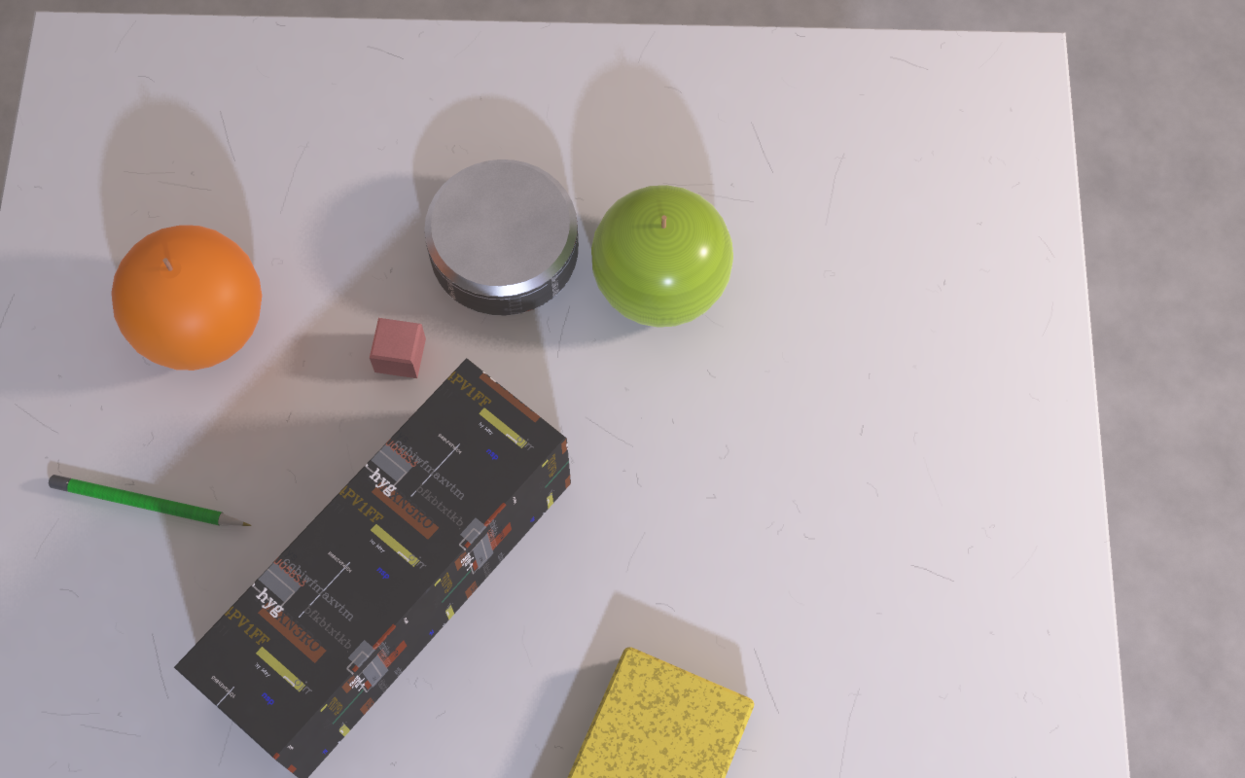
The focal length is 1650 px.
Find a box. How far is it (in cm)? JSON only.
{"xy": [380, 570], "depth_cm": 80.0}
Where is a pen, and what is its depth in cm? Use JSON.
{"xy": [143, 501], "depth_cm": 88.4}
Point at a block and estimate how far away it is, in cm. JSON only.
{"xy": [398, 347], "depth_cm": 89.8}
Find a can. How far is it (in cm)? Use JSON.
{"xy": [502, 237], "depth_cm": 91.0}
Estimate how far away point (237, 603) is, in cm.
79.4
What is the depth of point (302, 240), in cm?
94.9
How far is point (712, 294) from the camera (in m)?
0.888
